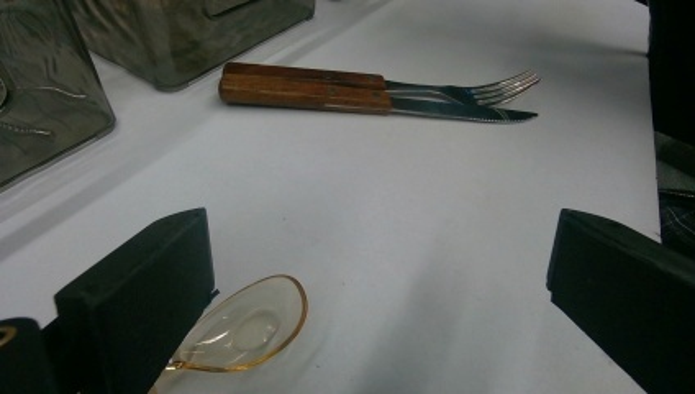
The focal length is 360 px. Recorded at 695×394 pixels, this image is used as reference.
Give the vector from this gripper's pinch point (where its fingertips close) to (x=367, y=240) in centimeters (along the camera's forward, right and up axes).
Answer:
(4.7, -0.1, -1.2)

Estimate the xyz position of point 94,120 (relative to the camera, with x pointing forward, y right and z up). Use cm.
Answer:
(16.8, -12.0, 3.6)

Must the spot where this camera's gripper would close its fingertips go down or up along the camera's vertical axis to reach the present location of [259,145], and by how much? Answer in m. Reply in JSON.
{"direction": "up", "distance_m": 0.035}

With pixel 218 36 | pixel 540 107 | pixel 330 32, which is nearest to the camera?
pixel 218 36

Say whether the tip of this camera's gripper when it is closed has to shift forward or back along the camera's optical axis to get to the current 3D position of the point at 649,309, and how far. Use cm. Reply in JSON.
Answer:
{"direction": "back", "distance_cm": 4.9}

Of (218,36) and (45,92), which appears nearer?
(45,92)

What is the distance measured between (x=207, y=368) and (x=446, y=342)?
0.283 ft

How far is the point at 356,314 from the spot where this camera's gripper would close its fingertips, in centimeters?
4.5

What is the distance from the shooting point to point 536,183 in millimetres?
202

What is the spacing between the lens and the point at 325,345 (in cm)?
12.8

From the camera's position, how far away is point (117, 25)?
185mm

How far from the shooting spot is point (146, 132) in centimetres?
18.2

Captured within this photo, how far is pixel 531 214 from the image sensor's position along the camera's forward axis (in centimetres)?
18.6

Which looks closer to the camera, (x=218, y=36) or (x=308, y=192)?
(x=308, y=192)

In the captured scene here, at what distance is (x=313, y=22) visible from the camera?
28.4 centimetres

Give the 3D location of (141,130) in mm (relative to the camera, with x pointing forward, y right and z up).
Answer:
(182, -106, 34)

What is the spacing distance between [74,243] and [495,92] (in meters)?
0.260

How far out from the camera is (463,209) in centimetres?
18.1

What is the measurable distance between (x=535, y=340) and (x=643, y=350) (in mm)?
82

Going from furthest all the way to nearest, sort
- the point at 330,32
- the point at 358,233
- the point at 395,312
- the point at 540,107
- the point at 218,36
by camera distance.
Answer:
the point at 330,32, the point at 540,107, the point at 218,36, the point at 358,233, the point at 395,312

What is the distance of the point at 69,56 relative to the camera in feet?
0.477

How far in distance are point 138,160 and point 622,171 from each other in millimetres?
277

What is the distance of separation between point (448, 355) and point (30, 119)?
0.623 feet

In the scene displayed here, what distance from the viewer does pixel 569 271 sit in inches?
3.21

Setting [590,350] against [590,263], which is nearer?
[590,263]

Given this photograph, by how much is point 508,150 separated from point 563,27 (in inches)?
9.36

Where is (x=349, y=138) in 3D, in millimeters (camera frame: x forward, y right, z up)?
(202, 1, 33)
